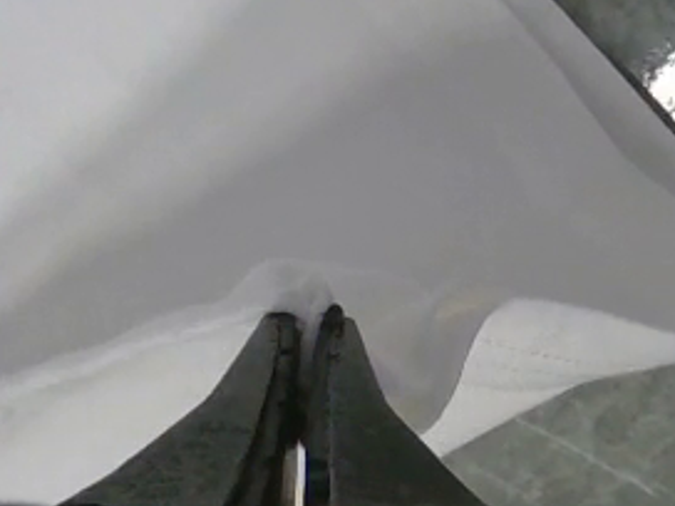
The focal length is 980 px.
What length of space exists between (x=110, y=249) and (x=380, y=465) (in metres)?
0.177

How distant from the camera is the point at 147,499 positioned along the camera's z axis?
0.268 ft

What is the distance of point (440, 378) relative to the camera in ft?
0.754

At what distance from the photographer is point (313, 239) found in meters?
0.234

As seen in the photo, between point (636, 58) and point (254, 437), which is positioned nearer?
point (254, 437)

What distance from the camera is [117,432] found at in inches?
11.52

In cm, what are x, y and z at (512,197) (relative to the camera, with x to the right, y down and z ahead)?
(3.8, -1.2, 21.2)

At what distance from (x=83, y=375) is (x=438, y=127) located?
5.36 inches

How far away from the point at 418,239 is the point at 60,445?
0.143m

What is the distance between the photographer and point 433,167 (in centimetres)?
21.4

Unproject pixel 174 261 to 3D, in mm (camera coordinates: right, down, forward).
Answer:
(-41, 2, 250)

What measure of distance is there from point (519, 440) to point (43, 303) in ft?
0.442

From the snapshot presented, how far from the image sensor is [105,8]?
21.5 centimetres

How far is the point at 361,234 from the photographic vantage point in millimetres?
229

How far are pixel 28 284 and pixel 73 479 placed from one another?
75 millimetres

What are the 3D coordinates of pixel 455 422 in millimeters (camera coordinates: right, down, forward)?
(29, 41, 239)

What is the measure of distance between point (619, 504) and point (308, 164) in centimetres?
12.1

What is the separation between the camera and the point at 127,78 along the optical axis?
224 mm

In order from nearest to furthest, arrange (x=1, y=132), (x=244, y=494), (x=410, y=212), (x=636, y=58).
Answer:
(x=244, y=494), (x=636, y=58), (x=410, y=212), (x=1, y=132)

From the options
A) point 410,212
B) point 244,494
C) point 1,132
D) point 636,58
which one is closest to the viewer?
point 244,494

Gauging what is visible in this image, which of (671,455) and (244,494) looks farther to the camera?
(671,455)

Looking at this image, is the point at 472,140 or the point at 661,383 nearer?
the point at 472,140

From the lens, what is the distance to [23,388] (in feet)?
0.965
